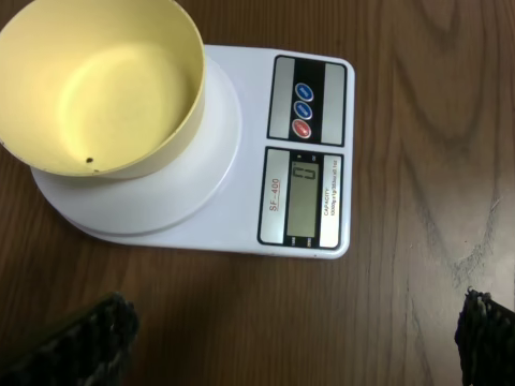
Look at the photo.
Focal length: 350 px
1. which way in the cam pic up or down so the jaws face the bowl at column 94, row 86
up
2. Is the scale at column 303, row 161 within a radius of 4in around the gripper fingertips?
no
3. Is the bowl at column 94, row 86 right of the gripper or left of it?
left
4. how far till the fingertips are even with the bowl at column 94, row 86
6.5in
